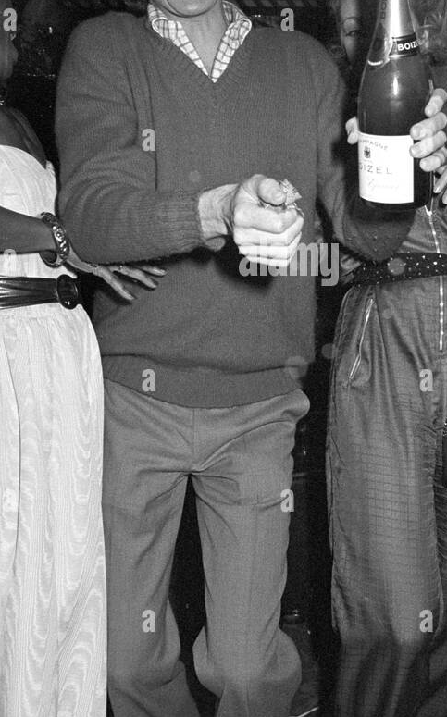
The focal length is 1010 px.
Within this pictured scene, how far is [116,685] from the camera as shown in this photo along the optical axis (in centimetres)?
170

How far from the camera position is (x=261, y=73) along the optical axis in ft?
5.33

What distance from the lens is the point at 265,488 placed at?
5.32ft

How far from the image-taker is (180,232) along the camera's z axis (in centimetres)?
137

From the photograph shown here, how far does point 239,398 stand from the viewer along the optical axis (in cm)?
162

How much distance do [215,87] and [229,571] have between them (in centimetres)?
77

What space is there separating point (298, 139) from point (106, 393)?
53cm

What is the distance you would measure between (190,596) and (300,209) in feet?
3.72

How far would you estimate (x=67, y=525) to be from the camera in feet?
5.37

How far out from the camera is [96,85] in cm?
157

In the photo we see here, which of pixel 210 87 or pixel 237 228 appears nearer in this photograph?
pixel 237 228

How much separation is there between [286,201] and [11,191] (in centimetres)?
62

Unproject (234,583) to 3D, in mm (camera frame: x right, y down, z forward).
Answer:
(19, 353, 1610)

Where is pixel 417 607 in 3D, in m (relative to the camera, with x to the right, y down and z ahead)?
(0.32, 0.41, 1.66)

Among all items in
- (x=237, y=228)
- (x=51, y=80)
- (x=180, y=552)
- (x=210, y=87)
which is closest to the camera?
(x=237, y=228)

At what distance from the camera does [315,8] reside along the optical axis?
6.89 meters

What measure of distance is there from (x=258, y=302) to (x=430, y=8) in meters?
0.60

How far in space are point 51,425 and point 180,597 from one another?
0.92 m

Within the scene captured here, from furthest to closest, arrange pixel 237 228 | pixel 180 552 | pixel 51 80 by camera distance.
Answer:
1. pixel 51 80
2. pixel 180 552
3. pixel 237 228

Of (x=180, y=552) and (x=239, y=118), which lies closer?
(x=239, y=118)

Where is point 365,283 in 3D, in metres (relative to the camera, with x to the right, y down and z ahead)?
(0.25, -0.13, 1.73)

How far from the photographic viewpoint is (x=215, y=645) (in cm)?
162

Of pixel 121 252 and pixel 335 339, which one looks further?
pixel 335 339
